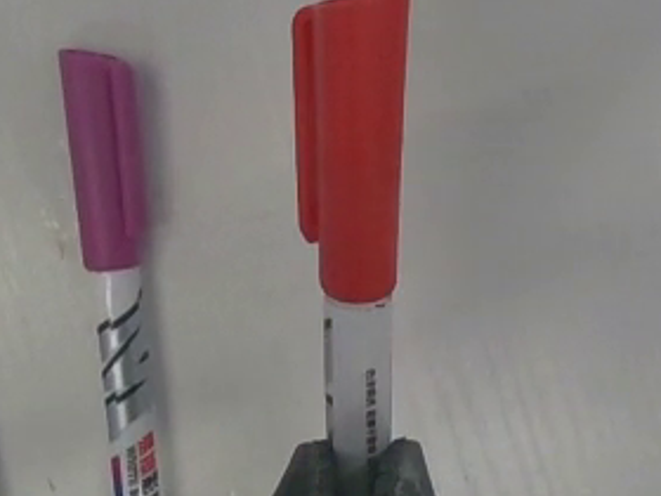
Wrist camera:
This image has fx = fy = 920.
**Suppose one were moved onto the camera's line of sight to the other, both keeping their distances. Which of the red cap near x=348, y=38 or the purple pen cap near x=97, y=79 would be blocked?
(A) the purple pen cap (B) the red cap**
(A) the purple pen cap

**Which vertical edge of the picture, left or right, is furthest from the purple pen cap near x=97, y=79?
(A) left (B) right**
(B) right

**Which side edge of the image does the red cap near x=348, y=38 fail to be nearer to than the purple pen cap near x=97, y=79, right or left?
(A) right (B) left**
(B) left

